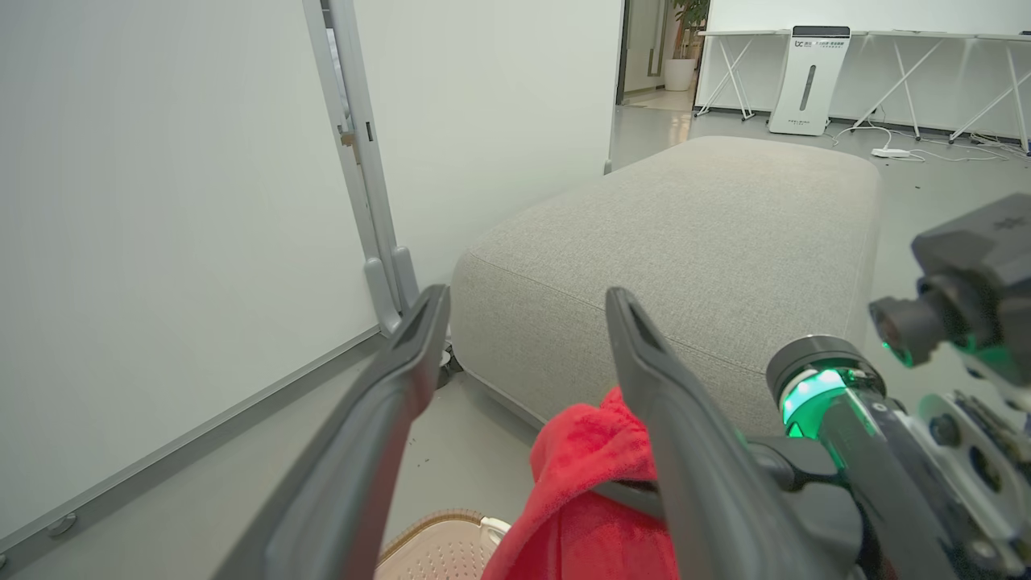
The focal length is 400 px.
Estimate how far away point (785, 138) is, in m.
2.89
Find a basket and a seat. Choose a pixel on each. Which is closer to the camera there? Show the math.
Basket: at (443, 553), depth ~ 45.8 cm
Seat: at (685, 234), depth ~ 56.6 cm
Depths: 45.8 < 56.6
Closer: basket
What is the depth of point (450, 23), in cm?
79.0
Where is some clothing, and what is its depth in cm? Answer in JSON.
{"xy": [580, 476], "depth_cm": 10.8}
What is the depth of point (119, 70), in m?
0.45
